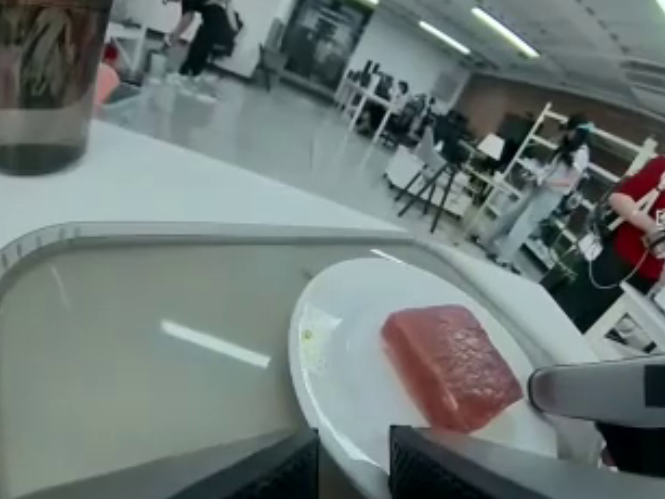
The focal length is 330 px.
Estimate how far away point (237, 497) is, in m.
0.062
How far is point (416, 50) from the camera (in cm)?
474.3
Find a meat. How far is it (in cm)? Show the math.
Position in the image: (440, 350)
Edge pixels: (411, 309), (486, 422)
Size in pixels = √((486 − 411)² + (422 − 309)²) = 136 px
Real size ≈ 6.4 cm
Depth = focal length × real size / size in pixels = 330 × 6.4 / 136 = 15.5 cm
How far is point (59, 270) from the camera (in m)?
0.116
